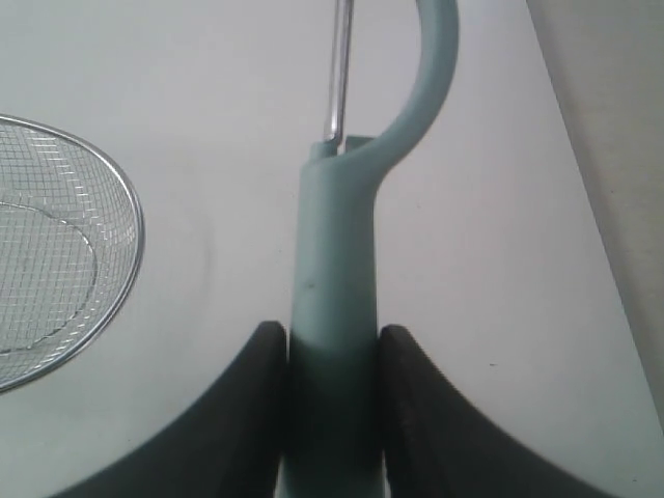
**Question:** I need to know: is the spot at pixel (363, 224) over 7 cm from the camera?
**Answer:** Yes

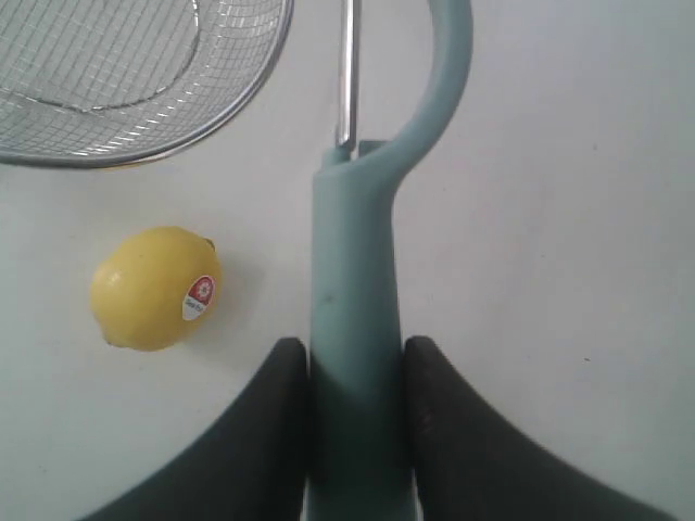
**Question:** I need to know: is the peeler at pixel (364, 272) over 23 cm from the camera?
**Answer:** No

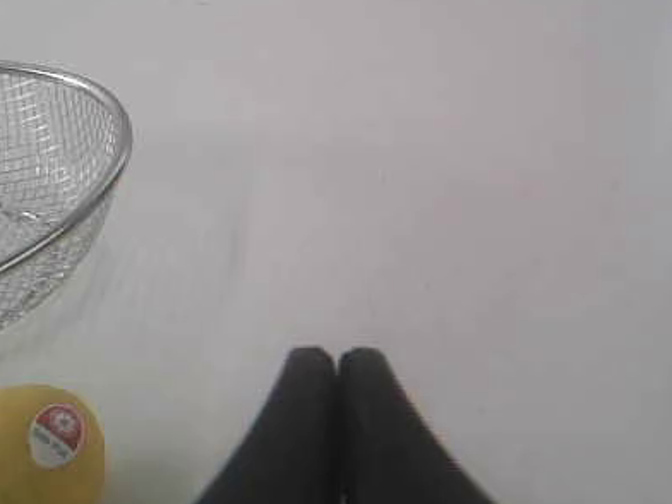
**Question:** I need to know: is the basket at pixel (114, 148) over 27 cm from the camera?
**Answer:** Yes

